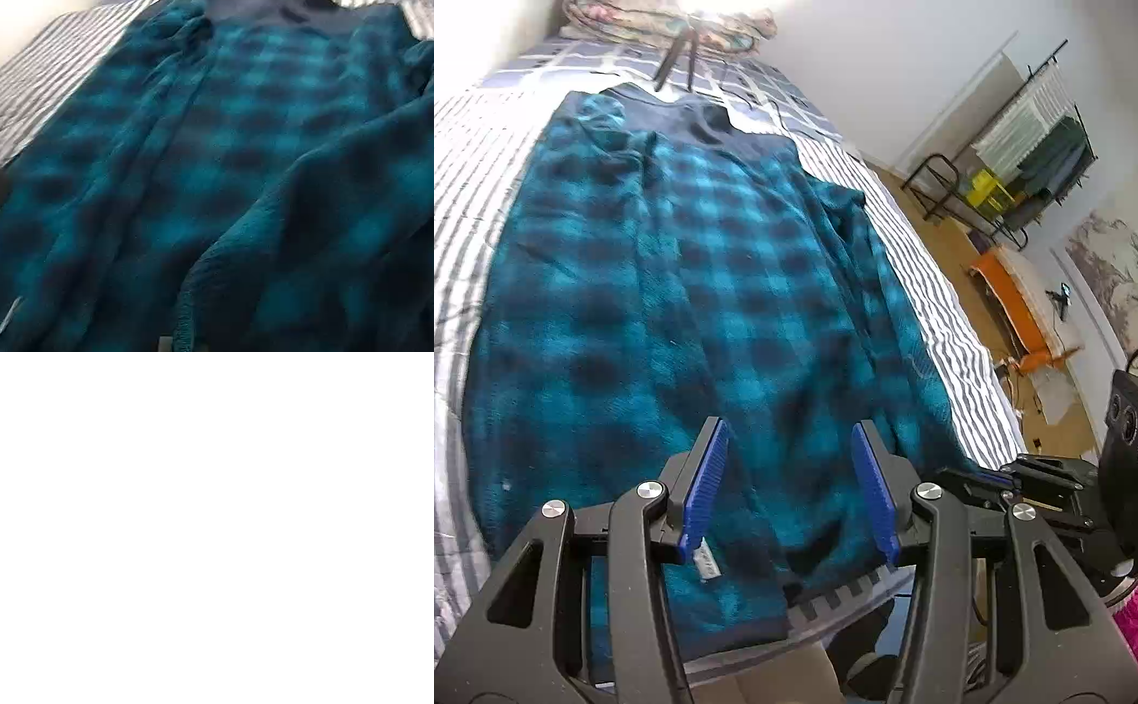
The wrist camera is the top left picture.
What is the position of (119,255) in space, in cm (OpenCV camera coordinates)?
(-6.6, 5.3, 24.7)

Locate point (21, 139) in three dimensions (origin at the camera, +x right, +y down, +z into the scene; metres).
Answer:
(-0.234, -0.052, 0.420)

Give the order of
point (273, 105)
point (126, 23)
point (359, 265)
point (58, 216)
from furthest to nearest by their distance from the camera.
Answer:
point (126, 23) → point (273, 105) → point (58, 216) → point (359, 265)

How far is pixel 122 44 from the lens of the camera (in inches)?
18.48

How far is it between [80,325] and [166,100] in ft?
0.781

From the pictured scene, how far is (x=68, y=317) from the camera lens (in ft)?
0.685

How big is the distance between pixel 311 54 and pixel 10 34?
60.3cm

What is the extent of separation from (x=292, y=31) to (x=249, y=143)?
0.809 ft

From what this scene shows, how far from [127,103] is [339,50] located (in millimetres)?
262

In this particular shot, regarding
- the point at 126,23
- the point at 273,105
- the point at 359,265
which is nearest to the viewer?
the point at 359,265

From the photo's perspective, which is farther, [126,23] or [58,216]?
[126,23]

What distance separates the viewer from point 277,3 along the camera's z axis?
1.815 ft

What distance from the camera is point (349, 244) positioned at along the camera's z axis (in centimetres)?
20.6

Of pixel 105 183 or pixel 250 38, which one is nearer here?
pixel 105 183

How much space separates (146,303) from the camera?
22.0 cm

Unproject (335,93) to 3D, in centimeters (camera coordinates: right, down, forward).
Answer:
(11.9, -8.5, 36.3)

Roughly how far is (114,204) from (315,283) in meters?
0.154

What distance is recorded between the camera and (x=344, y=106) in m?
0.338

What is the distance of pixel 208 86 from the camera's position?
1.285 ft

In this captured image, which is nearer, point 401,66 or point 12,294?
point 12,294

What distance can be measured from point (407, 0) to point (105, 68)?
61.3 centimetres

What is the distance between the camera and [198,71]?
0.410 meters

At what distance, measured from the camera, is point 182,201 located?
0.918ft
